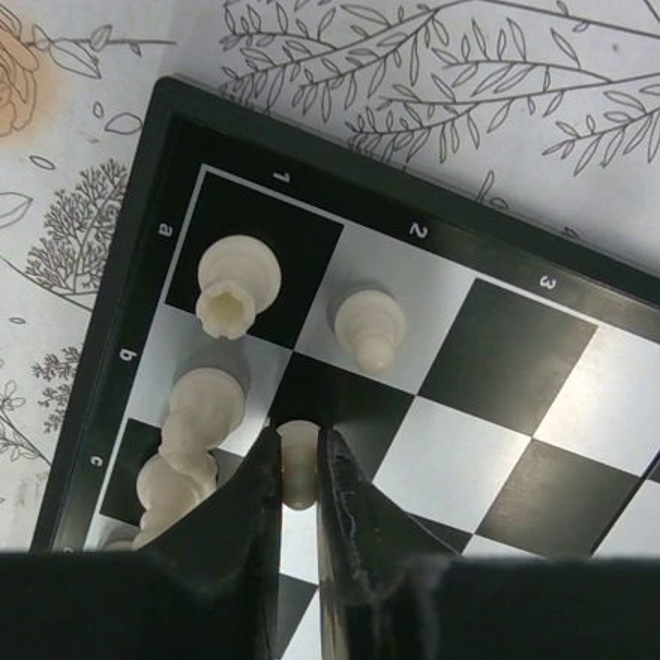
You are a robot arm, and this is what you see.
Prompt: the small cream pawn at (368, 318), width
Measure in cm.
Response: 1.5 cm

